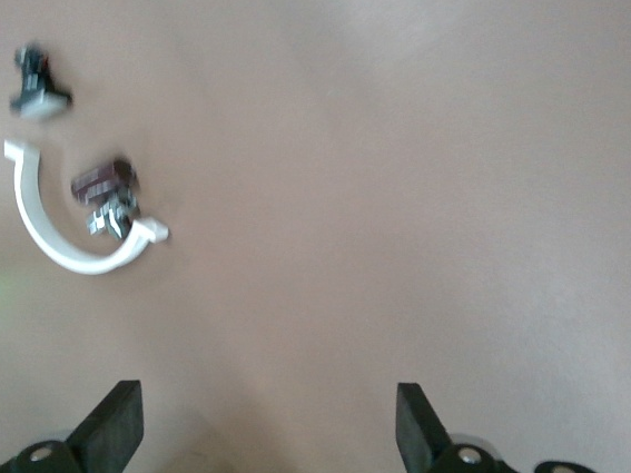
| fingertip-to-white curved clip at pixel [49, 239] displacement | Left 26.2 centimetres, up 3.8 centimetres, forward 31.2 centimetres |
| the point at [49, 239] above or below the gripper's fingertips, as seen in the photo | Above |
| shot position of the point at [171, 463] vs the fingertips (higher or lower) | Lower |
